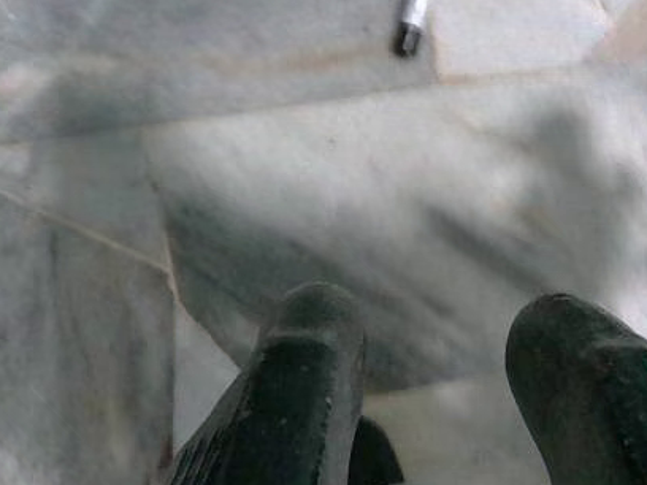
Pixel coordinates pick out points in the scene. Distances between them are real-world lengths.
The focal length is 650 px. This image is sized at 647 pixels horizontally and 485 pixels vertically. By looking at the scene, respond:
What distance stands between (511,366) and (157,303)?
23.41 inches

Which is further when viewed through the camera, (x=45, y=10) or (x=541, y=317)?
(x=45, y=10)

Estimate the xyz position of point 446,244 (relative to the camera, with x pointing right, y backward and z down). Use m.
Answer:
(0.128, -0.659, 0.002)

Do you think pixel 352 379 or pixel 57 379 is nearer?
pixel 352 379

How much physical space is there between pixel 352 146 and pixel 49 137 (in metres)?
0.310

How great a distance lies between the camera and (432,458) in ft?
2.031

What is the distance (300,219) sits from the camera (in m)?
0.669

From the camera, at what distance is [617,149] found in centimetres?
67.4

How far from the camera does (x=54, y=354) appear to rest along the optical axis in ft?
2.147

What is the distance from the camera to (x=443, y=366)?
63.6 centimetres

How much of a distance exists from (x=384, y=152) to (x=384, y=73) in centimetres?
8.8

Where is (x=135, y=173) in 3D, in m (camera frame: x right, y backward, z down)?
(-0.188, -0.685, -0.070)

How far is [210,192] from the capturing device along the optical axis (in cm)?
67.8

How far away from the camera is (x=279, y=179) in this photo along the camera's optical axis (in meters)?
0.677

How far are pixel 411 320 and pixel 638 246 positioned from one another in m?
0.256

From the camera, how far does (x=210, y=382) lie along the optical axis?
2.110ft

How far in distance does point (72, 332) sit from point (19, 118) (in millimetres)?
229

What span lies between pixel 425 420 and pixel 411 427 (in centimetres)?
1.5

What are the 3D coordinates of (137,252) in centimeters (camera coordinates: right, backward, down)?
(-18.3, -67.0, 1.1)

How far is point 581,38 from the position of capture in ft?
2.297
